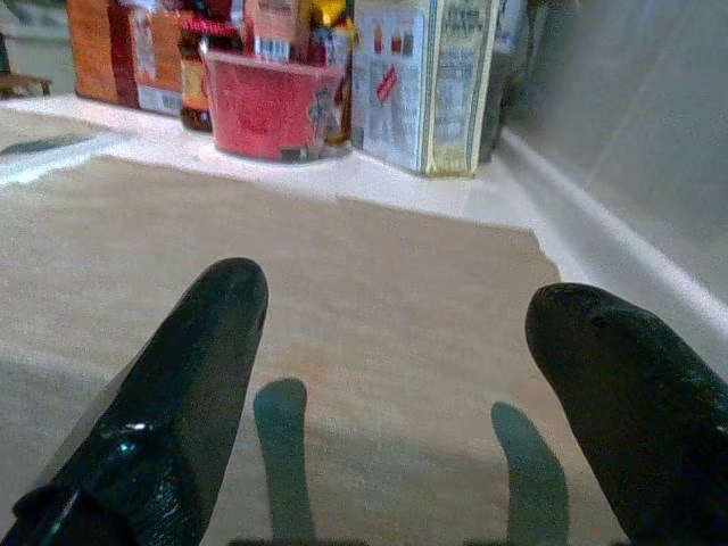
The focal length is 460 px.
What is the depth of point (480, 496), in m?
0.132
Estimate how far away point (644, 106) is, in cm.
24.8
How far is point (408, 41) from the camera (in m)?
0.388
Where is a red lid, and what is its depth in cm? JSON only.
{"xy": [198, 25], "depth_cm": 44.2}
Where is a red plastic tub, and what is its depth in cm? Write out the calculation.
Location: (274, 110)
Edges: (261, 157), (275, 62)
Size in pixels = √((275 − 261)² + (157 − 62)²) = 96 px
Real size ≈ 7.7 cm
Depth = focal length × real size ÷ size in pixels = 460 × 7.7 ÷ 96 = 36.9 cm
